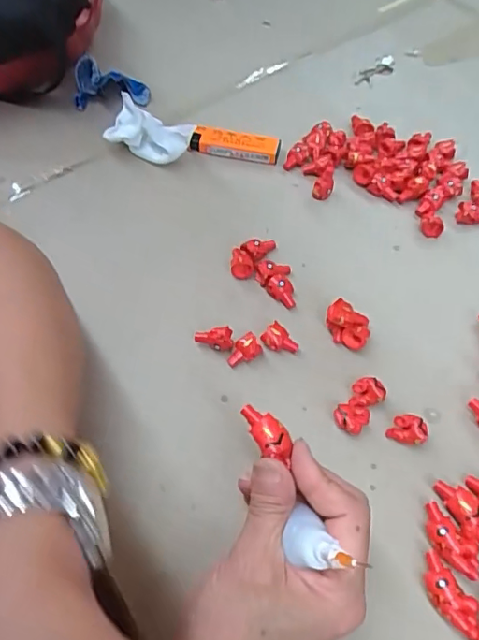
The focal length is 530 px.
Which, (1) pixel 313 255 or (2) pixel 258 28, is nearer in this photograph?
(1) pixel 313 255

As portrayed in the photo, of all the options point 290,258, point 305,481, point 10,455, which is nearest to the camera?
point 10,455

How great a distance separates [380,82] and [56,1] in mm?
302

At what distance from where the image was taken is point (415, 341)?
15.00 inches

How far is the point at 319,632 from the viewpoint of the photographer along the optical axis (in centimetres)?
23.0

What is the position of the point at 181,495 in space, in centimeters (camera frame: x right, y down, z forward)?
(-3.6, 10.7, 32.3)

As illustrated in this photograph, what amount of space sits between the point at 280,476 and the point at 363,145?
0.314 metres

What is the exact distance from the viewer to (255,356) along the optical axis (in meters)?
0.361

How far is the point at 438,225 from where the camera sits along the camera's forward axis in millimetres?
409

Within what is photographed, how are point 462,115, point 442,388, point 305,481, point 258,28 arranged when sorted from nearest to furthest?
1. point 305,481
2. point 442,388
3. point 462,115
4. point 258,28

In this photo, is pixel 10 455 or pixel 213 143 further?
pixel 213 143

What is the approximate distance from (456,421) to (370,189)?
200 mm

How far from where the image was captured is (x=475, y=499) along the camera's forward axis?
301mm

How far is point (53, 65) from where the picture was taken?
45.3 cm

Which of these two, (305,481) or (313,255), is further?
(313,255)

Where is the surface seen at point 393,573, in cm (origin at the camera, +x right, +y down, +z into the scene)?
(8.6, 14.1, 29.6)

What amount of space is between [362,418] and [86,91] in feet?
1.285

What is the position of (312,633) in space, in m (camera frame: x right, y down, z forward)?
(0.032, 0.136, 0.229)

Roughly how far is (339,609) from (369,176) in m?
0.328

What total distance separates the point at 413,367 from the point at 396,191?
0.153m

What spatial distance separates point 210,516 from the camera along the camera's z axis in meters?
0.315

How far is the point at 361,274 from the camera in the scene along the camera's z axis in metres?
0.403

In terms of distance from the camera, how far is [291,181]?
44.8 centimetres
